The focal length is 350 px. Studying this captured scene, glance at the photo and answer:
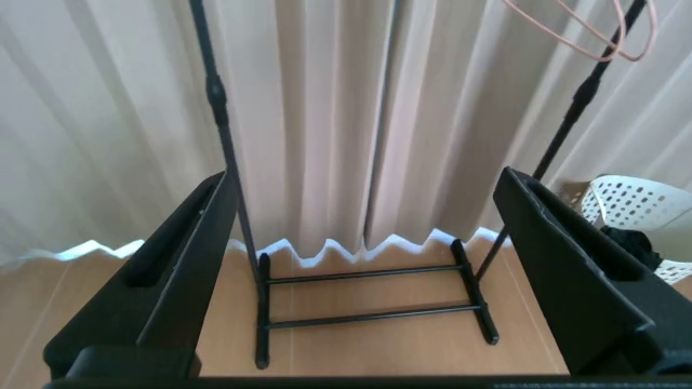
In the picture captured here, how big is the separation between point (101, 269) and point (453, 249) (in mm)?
1336

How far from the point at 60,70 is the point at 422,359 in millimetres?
1248

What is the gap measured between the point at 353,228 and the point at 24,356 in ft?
3.58

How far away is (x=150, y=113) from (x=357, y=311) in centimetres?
87.7

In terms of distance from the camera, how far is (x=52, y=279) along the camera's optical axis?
4.129 ft

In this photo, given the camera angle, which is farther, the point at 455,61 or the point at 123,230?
the point at 123,230

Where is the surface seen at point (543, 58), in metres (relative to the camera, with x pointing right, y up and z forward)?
(0.488, 0.326, 0.854)

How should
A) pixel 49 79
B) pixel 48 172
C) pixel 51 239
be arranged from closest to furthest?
pixel 49 79
pixel 48 172
pixel 51 239

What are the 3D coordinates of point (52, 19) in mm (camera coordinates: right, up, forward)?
(-596, 356, 728)

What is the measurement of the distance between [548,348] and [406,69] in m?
1.02

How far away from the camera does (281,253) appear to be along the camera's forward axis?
1.38 m

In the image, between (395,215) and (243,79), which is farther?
(395,215)

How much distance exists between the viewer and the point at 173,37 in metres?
0.78

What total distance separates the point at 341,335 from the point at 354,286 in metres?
0.18

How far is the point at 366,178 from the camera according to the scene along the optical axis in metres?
1.06

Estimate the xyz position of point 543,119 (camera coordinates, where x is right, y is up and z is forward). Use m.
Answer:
(0.611, 0.224, 1.071)

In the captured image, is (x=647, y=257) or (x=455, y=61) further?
(x=647, y=257)

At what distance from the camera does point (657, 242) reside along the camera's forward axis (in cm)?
130.1

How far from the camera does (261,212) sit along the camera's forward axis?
1.20 meters

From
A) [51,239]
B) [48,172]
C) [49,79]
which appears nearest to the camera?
[49,79]

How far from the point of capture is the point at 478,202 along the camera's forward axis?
1.24 meters

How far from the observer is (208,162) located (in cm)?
106.4

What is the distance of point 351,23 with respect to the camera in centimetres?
78.2
